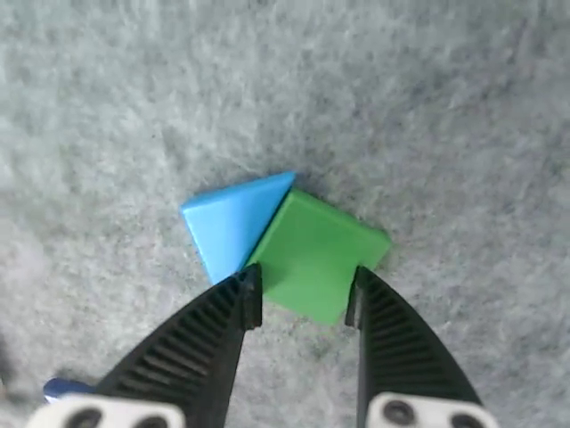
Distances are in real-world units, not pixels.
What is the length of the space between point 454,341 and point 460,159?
0.06m

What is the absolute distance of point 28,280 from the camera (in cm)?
13.4

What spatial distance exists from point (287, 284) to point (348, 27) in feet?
0.24

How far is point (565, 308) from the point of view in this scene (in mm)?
128

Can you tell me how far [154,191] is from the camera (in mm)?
120

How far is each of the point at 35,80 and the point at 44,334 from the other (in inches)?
3.43

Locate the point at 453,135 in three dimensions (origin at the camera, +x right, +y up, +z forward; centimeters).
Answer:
(4.7, 2.0, 10.9)

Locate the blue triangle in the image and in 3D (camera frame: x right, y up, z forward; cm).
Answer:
[233,224], at (-1.3, -0.4, 11.6)

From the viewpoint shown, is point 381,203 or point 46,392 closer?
point 381,203

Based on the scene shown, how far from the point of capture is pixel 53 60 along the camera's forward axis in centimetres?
10.7

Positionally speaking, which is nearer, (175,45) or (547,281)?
(175,45)

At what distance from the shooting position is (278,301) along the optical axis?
0.12 meters

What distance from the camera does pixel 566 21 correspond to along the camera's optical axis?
9.8cm

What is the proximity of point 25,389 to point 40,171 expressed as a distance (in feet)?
0.29

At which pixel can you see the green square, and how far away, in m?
(316,245), 0.116 m

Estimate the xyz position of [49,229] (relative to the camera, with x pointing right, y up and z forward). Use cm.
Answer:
(-7.2, -0.6, 12.6)

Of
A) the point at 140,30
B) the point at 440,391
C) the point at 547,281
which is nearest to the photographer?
the point at 440,391

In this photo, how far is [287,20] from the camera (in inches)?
3.97

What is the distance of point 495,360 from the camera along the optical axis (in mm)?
137
